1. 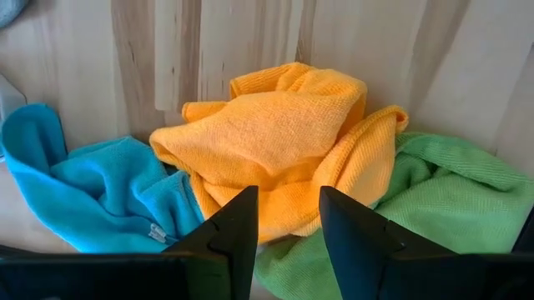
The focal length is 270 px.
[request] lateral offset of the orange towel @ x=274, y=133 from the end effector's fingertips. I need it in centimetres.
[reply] 0.6 left
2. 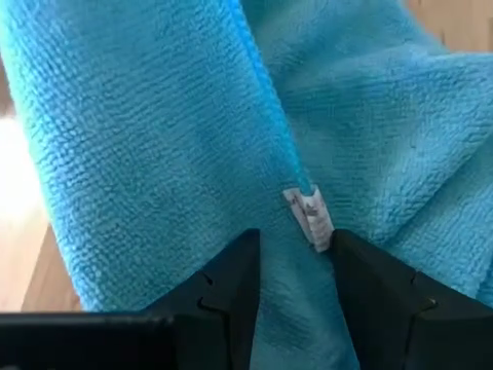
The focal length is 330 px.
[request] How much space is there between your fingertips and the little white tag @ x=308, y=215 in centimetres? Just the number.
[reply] 1.2
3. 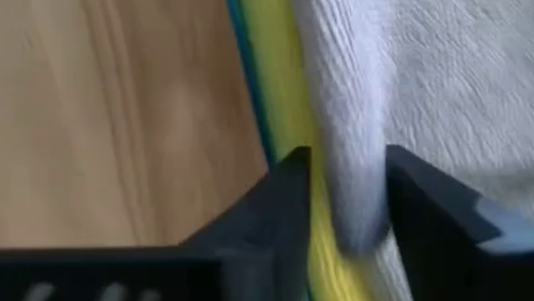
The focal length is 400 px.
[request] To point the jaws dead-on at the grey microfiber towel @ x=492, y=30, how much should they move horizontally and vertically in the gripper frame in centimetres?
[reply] 6.9 right, then 2.1 up
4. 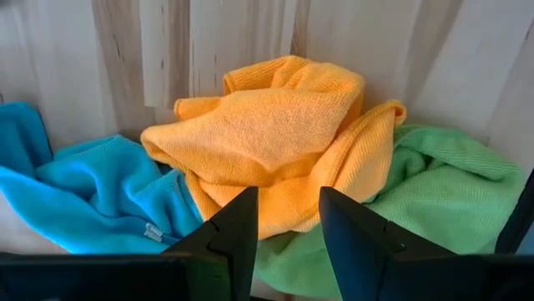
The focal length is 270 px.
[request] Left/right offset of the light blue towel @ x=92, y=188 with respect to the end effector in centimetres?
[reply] 18.4 left
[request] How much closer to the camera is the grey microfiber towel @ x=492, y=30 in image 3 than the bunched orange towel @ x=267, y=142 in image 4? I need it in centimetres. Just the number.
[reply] 3.1
